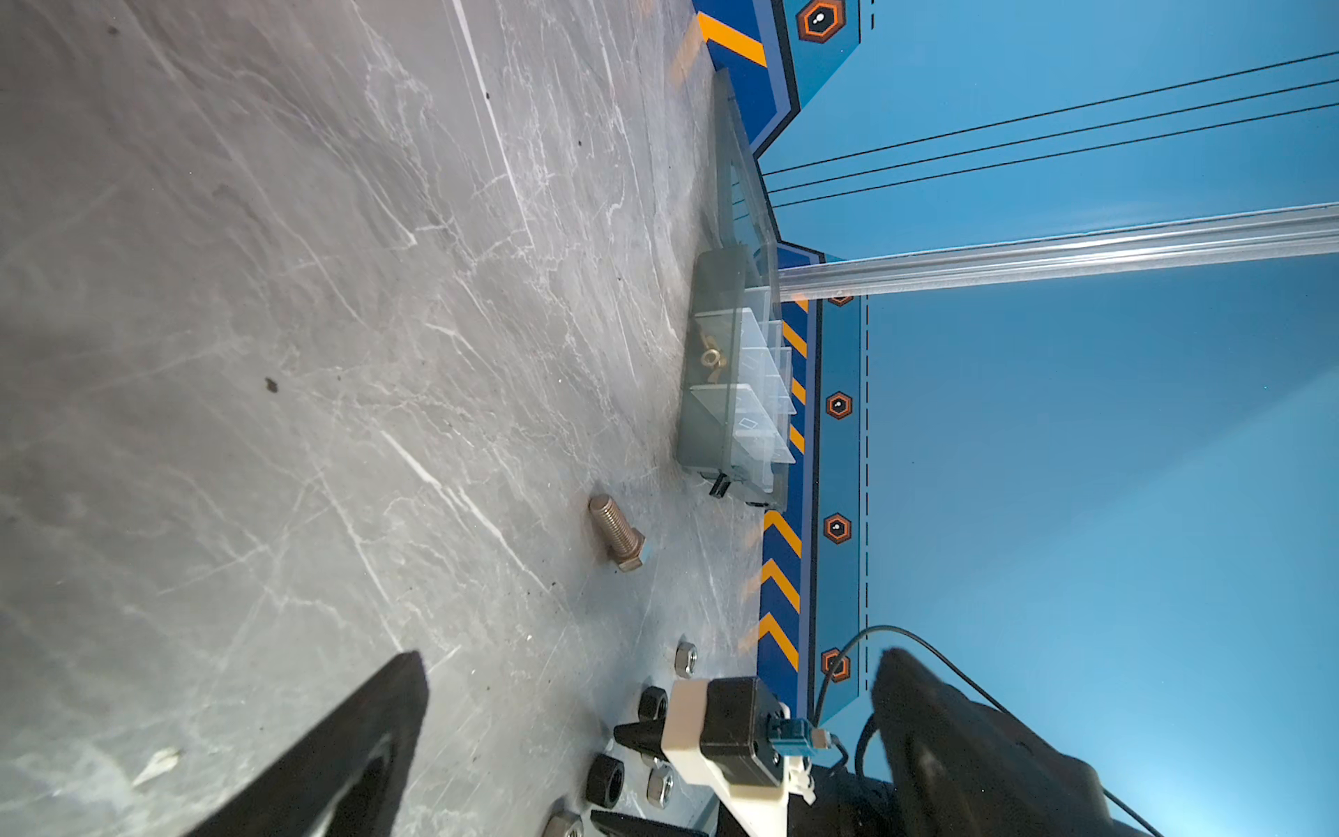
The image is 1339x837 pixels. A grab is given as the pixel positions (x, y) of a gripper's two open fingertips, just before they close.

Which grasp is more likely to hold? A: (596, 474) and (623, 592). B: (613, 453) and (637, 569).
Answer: A

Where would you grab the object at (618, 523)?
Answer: [[598, 557], [627, 507]]

